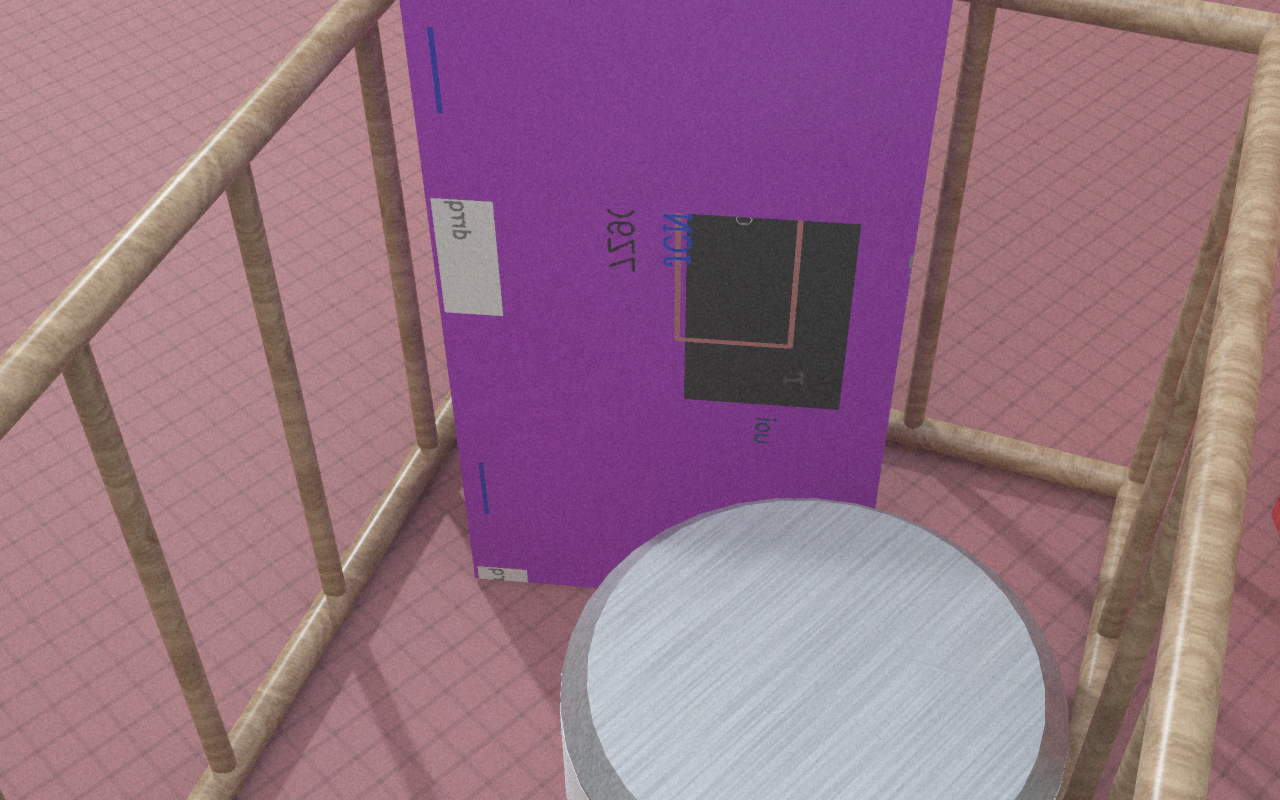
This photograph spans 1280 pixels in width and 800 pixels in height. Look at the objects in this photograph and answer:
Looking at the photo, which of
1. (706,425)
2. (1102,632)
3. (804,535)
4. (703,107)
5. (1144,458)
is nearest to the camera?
(804,535)

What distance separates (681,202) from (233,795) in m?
0.16

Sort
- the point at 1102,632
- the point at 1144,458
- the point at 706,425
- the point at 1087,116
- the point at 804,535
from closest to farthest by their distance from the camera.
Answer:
the point at 804,535 → the point at 706,425 → the point at 1102,632 → the point at 1144,458 → the point at 1087,116

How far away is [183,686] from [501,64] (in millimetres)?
137

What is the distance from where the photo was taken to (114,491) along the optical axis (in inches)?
10.49

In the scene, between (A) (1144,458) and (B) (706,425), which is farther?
(A) (1144,458)

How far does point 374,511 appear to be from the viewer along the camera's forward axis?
38.2 cm

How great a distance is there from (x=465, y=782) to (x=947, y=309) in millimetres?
197

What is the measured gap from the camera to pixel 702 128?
27.7 centimetres

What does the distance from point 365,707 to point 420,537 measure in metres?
0.05

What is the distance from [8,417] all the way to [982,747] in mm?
148

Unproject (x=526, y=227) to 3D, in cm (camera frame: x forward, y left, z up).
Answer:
(29.8, 2.2, 3.3)

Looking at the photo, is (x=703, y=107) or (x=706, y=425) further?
(x=706, y=425)

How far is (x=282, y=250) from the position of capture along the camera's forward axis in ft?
1.53

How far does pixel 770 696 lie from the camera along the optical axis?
224 mm

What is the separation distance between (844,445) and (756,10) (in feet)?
0.35

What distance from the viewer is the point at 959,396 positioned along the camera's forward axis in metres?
0.42

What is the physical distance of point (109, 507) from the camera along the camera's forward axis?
0.40m

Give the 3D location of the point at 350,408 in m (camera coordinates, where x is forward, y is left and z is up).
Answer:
(0.419, 0.078, -0.002)

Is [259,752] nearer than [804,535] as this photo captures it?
No

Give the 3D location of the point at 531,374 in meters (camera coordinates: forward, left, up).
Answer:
(0.326, 0.023, 0.005)

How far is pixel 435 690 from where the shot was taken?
35.6 centimetres

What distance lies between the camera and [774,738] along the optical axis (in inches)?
8.62
